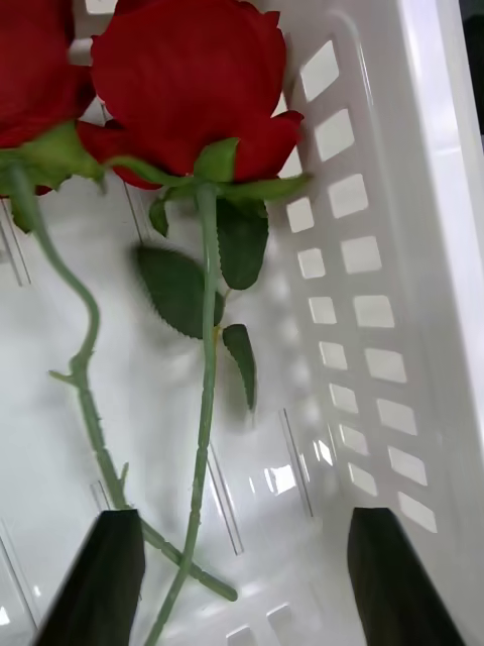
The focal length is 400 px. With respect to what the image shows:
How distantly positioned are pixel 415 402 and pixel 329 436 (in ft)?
0.26

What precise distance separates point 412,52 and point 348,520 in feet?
0.79

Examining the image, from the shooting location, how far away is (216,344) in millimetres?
217

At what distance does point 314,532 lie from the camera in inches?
9.51

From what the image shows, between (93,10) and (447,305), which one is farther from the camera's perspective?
(93,10)

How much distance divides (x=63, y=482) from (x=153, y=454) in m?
0.05

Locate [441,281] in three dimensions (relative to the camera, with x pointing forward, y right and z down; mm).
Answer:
(138, 71, -15)

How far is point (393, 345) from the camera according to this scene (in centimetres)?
16.8

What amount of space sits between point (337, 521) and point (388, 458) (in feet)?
0.25

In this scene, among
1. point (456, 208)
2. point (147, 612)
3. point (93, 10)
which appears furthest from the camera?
point (147, 612)

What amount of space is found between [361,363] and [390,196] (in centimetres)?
8.0

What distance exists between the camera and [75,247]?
19.4 cm

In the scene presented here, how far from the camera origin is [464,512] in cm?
16.1

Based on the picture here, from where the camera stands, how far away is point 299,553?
0.24 m

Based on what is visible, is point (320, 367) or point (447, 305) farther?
point (320, 367)

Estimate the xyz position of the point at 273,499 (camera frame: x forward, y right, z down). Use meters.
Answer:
(0.234, 0.022, 0.103)

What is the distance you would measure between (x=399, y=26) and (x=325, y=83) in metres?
0.04

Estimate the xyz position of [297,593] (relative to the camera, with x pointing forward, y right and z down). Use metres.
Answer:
(0.234, 0.036, 0.160)

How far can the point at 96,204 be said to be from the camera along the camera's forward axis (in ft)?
0.64

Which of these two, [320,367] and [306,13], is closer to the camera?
[306,13]

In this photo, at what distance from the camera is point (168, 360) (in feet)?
0.69

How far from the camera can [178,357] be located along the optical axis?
213 mm

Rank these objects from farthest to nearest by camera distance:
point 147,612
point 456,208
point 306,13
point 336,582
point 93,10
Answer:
1. point 336,582
2. point 147,612
3. point 93,10
4. point 306,13
5. point 456,208
